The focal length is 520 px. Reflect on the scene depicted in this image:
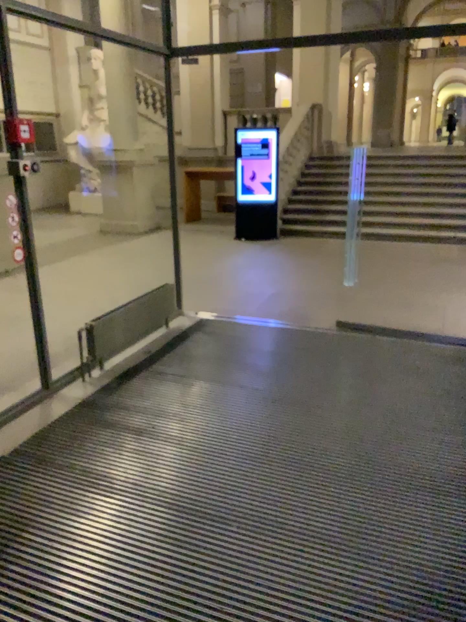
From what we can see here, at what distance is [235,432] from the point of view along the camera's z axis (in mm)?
2973

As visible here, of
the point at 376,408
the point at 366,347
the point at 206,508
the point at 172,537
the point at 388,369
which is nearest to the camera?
the point at 172,537

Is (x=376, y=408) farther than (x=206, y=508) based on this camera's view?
Yes

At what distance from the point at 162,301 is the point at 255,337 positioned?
913 mm

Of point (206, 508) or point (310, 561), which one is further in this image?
point (206, 508)

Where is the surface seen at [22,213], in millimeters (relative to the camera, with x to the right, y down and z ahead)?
(-1254, -539, 3107)

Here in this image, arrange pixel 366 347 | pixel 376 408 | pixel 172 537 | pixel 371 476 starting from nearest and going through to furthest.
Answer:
pixel 172 537, pixel 371 476, pixel 376 408, pixel 366 347

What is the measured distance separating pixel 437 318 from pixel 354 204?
1.30 metres

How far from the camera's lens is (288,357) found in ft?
13.1

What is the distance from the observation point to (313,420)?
3092 millimetres

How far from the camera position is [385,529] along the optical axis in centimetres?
221

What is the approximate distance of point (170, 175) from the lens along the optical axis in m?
4.78

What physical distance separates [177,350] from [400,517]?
2284 millimetres

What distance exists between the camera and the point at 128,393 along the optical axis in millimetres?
3459

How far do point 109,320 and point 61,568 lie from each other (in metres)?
2.12

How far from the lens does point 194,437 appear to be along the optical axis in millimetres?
2932

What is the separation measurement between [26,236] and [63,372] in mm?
1124

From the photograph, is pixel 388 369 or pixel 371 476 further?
pixel 388 369

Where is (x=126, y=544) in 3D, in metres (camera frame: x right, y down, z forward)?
(-0.44, 0.99, 2.14)

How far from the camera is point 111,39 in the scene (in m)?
3.70

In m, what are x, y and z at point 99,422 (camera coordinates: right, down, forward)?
(-0.79, 0.70, 3.09)

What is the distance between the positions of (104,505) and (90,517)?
9cm

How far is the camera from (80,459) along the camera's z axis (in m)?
2.72
